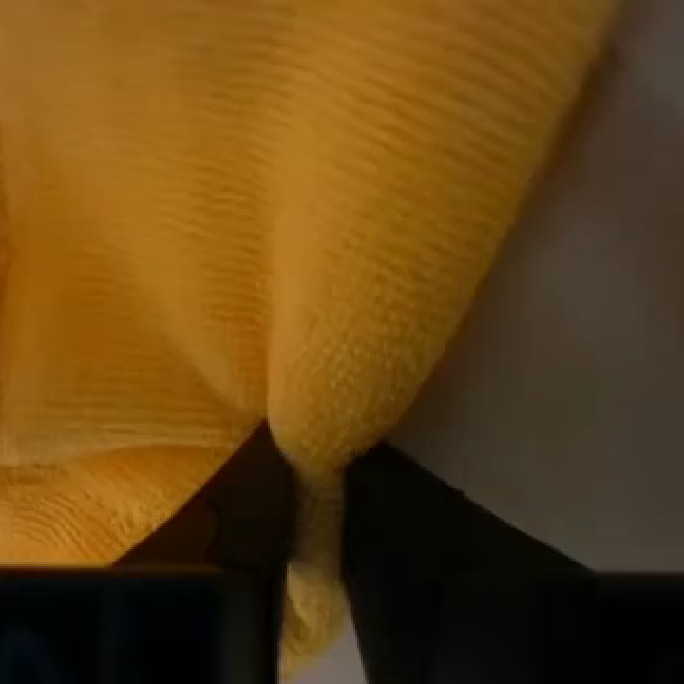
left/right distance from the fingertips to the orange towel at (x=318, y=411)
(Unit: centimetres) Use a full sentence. Centering the tool tip on the orange towel at (x=318, y=411) calls for a sideways translation of 0.2 centimeters left.
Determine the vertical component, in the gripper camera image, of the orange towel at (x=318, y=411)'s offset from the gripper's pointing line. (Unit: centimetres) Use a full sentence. In the tool frame, the up-or-down offset from the tool line to the orange towel at (x=318, y=411) is 1.3 centimeters up.
